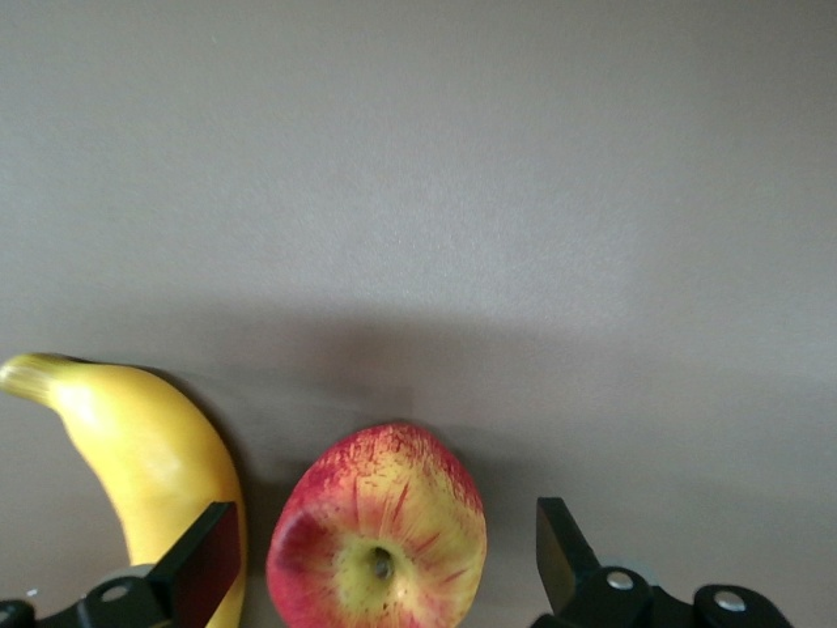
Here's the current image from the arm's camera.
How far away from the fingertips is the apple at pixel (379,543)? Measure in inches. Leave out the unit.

0.5

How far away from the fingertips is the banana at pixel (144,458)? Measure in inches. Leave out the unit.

3.4

